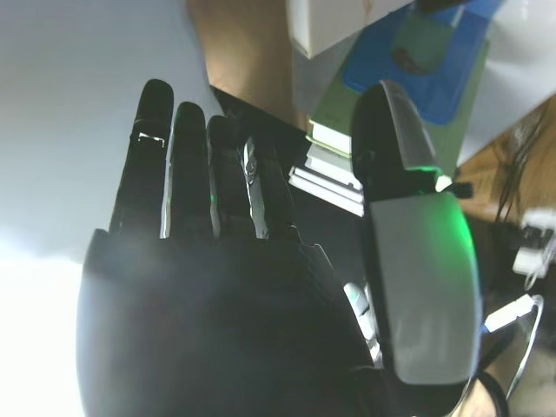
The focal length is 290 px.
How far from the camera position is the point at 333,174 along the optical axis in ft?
1.440

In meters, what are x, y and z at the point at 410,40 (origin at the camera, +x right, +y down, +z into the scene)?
(0.164, -0.250, 0.376)

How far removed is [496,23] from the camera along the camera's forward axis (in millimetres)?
365

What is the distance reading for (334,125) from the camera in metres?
0.328

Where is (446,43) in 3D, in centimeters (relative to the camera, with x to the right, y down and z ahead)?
(20.9, -24.3, 37.0)

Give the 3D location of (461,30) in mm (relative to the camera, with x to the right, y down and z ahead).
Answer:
(232, -263, 372)

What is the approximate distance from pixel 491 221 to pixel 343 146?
3.261 feet

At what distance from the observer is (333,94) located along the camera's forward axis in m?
0.348

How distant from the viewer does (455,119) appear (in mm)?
338

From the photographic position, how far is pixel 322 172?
1.479 feet

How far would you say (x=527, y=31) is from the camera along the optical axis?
0.352 metres

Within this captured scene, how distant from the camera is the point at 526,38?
0.359 m

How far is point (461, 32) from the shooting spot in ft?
1.217
